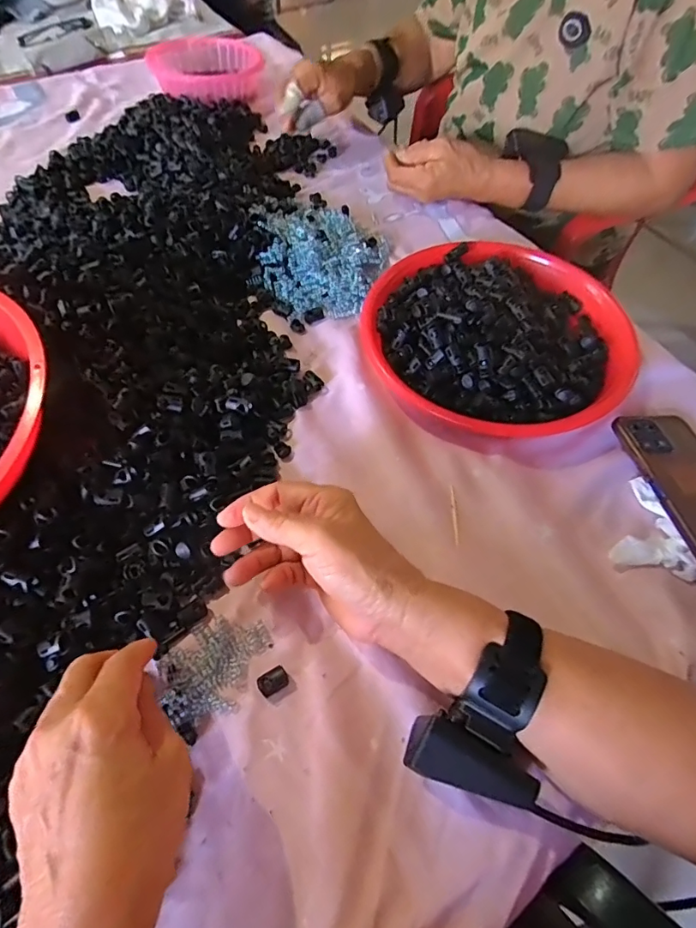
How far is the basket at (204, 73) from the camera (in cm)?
76.0
